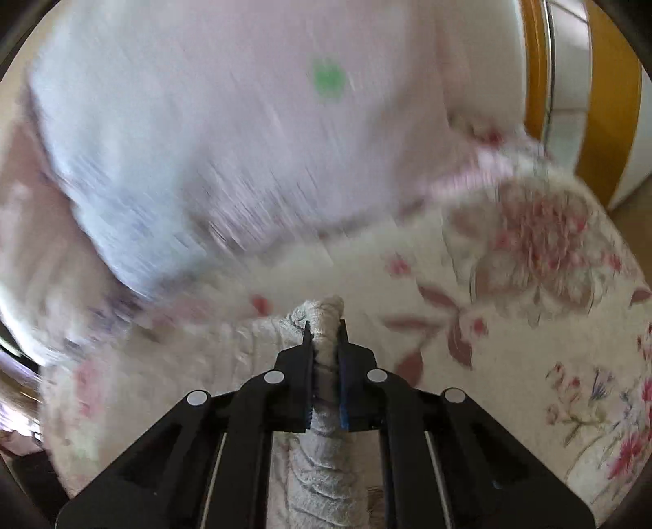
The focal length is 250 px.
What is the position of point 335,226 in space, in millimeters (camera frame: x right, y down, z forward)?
(9, -32, 202)

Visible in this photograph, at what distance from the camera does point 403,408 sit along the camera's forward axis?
6.1 cm

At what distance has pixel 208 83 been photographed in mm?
106

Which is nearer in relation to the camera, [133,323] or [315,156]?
[315,156]

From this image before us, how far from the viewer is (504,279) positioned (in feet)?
0.436

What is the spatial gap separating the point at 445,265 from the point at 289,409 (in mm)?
136

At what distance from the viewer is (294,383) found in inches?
3.03

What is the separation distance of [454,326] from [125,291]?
1.032ft

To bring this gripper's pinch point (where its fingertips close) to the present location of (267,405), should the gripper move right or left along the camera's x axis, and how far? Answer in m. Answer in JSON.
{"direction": "left", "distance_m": 0.018}

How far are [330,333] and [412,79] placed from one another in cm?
17.4

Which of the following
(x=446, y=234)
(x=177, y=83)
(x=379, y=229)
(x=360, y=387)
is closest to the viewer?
(x=360, y=387)

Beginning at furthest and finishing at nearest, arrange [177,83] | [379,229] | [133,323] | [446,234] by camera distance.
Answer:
1. [133,323]
2. [379,229]
3. [446,234]
4. [177,83]

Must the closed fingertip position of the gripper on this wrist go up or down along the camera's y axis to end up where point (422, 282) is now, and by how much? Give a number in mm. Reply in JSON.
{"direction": "up", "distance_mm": 25}

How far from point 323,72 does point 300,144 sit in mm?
48

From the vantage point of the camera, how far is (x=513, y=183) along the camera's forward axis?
6.86 inches

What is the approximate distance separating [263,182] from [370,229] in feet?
0.303

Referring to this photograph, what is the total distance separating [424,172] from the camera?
7.30 inches

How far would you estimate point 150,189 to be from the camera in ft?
0.476

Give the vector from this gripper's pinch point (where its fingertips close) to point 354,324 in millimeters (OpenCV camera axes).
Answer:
(18, 1, 25)

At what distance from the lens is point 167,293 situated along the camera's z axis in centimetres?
23.5

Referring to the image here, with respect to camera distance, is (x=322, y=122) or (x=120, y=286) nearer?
(x=322, y=122)

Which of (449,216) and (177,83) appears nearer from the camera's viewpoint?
(177,83)

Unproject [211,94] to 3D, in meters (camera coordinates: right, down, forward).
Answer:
(-0.066, -0.100, 0.111)

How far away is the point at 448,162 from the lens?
19.6cm

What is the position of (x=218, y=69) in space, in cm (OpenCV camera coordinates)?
(-6.1, -11.3, 10.1)

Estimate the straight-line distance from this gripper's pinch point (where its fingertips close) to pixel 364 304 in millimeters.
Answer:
41

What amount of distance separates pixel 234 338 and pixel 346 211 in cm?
13.0
